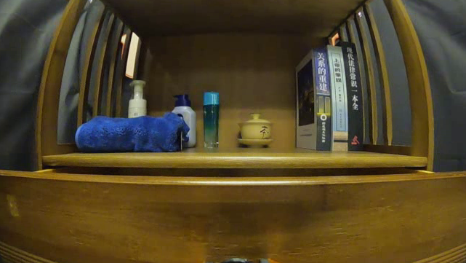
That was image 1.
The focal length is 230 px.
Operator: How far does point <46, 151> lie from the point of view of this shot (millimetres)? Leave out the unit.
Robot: 272
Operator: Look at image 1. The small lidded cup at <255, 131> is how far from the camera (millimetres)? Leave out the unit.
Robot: 562
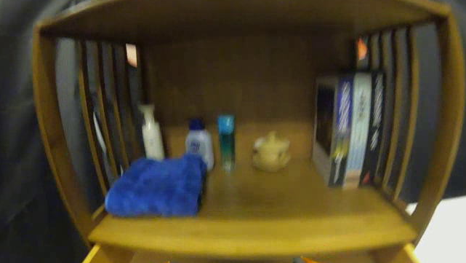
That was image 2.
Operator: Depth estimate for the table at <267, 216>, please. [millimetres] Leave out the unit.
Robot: 364
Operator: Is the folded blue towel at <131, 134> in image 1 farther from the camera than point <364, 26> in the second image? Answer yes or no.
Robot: no
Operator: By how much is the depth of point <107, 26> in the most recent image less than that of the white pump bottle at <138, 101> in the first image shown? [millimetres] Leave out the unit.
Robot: 214
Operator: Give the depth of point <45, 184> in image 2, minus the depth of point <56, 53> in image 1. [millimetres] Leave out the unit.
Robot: 489
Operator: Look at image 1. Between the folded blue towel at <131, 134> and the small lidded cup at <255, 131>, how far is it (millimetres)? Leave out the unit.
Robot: 302
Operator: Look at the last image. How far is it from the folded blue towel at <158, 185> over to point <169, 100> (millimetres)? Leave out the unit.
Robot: 320
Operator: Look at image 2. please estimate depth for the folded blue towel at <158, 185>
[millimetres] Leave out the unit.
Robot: 393
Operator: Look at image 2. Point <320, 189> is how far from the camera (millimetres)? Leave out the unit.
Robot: 437
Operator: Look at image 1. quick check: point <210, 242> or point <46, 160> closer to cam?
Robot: point <210, 242>
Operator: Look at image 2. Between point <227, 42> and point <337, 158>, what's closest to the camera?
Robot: point <337, 158>
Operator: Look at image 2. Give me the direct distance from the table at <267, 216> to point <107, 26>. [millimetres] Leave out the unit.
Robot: 504
